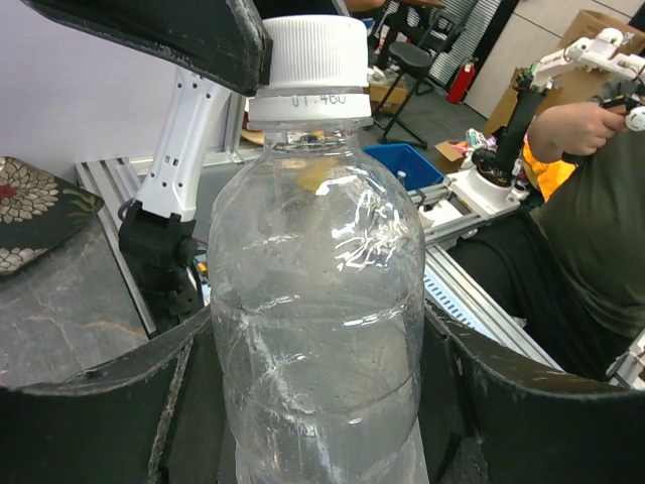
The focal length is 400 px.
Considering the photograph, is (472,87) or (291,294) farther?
(472,87)

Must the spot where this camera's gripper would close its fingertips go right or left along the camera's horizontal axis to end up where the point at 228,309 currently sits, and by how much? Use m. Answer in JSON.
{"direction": "left", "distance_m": 0.022}

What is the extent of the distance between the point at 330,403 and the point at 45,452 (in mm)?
61

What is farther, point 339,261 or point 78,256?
point 78,256

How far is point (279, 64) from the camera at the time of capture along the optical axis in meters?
0.09

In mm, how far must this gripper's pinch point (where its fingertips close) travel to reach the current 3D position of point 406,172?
1869

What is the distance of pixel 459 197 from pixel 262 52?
3.113 ft

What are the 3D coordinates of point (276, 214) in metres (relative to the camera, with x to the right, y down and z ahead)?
(-0.012, -0.006, 0.088)

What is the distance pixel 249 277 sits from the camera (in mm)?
88

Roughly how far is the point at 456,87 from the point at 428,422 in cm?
420.3

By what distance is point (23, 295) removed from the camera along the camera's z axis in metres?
0.51

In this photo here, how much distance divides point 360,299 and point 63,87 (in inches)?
28.25

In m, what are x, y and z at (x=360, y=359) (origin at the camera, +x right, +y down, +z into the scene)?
(0.007, 0.027, 0.092)

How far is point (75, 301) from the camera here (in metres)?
0.53

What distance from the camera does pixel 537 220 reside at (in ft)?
3.22

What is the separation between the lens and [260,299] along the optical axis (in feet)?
0.29

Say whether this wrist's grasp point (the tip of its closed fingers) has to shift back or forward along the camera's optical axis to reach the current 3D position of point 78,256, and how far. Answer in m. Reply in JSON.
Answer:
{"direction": "forward", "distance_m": 0.428}

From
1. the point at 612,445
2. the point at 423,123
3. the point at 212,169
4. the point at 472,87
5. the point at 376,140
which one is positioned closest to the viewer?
the point at 612,445

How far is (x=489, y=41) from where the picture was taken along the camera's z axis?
3.59m

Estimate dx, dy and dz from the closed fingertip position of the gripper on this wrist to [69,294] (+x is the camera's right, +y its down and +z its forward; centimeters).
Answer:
(-35.1, 5.2, 38.2)

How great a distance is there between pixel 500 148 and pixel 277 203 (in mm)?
965

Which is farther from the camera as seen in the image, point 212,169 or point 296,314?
point 212,169

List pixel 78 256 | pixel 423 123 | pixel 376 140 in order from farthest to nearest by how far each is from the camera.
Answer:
pixel 423 123, pixel 376 140, pixel 78 256

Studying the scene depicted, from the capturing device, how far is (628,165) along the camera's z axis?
0.76m

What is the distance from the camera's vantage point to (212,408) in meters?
0.09

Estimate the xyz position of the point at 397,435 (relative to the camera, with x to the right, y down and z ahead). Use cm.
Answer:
(1.8, 5.1, 10.4)

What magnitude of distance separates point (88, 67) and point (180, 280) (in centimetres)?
37.4
